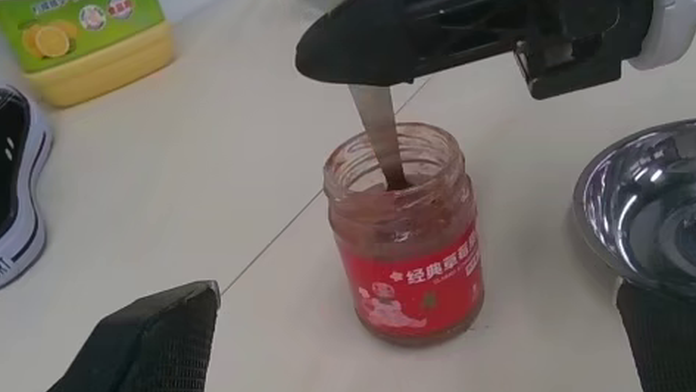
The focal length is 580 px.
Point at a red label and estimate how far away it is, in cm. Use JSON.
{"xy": [405, 258], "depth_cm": 21.0}
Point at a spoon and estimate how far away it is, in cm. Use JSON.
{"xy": [380, 131], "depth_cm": 20.8}
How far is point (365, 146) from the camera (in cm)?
22.3
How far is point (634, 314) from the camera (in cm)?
9.8
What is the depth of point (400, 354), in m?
0.25
